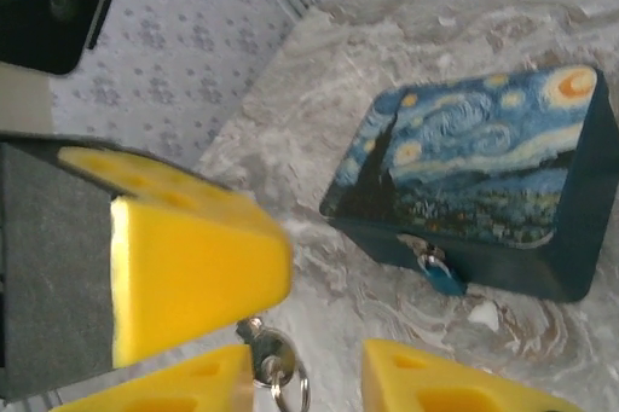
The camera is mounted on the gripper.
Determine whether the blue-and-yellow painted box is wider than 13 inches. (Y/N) N
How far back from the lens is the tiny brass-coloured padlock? 12.5 inches
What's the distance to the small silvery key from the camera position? 4.4 inches
